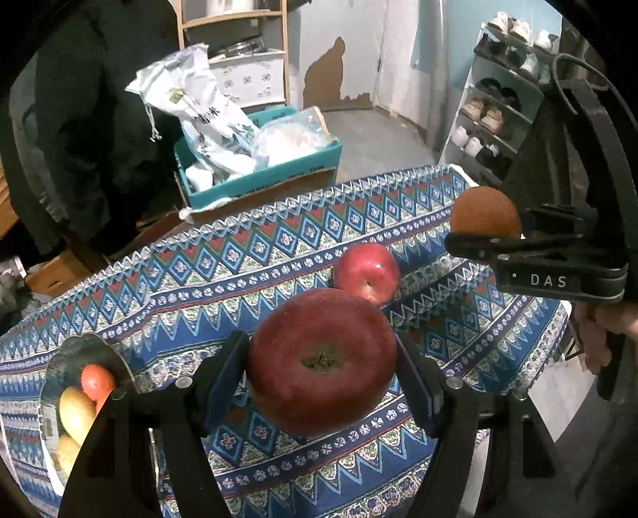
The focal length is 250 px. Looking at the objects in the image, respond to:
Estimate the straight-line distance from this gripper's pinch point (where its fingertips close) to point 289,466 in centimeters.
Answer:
15.4

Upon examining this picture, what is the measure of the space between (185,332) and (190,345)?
1.6cm

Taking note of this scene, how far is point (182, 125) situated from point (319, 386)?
1.662ft

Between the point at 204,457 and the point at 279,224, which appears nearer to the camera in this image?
the point at 204,457

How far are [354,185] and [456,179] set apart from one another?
229 millimetres

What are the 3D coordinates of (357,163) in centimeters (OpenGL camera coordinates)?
(18.9, 50.3, -108.7)

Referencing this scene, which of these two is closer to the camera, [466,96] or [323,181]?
[323,181]

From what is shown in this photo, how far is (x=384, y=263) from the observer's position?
0.247 m

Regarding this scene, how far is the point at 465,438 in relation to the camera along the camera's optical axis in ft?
0.151

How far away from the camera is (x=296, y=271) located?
0.302 meters

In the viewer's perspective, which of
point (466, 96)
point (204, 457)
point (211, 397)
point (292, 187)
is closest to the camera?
point (204, 457)

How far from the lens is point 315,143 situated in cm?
49.7

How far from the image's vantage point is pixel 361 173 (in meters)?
1.043

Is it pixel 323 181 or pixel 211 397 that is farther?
pixel 323 181

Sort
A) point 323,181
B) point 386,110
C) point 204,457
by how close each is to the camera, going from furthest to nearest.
point 386,110, point 323,181, point 204,457

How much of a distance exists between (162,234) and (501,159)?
1.325m

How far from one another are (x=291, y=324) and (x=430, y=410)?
6.1 cm

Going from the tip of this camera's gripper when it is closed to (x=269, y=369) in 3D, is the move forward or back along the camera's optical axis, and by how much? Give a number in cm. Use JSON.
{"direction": "back", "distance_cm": 4.3}

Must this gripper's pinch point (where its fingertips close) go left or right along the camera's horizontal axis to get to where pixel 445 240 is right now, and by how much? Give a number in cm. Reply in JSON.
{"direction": "right", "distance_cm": 9.6}

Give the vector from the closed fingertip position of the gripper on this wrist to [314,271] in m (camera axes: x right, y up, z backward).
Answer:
(-0.004, 0.031, -0.175)

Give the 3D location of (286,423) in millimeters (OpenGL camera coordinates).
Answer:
(-12, -62, -83)

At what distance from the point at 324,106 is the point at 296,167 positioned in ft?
4.437

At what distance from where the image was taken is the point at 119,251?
0.591 m

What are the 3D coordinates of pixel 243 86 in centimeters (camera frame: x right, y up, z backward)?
(-20.4, 50.2, -51.3)

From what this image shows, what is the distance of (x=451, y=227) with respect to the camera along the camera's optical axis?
16.7 cm

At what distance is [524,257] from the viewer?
0.092 meters

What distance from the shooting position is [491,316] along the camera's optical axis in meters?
0.277
